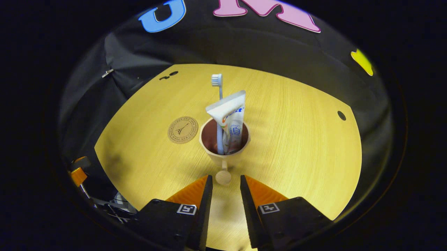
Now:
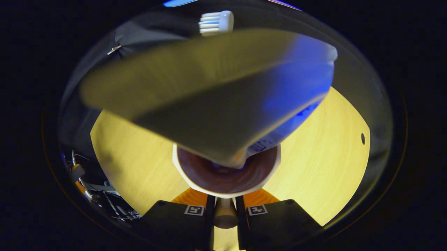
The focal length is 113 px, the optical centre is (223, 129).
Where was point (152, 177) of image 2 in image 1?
[147, 168]
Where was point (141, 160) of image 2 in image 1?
[139, 157]
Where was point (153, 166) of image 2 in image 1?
[148, 159]
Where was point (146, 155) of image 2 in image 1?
[143, 152]
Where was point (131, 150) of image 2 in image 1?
[131, 151]
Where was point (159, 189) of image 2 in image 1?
[152, 177]
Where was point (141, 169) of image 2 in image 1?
[139, 164]
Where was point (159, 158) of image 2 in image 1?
[152, 152]
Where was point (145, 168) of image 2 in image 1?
[142, 162]
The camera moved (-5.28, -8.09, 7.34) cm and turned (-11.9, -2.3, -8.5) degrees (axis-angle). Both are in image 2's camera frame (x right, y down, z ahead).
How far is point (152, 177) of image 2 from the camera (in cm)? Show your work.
Match in image 1: (147, 168)
Lens distortion: too large to triangulate
Depth by eye ~ 18.8 cm
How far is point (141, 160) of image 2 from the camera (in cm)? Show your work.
Match in image 1: (139, 157)
Lens distortion: too large to triangulate
Depth by eye ~ 20.2 cm
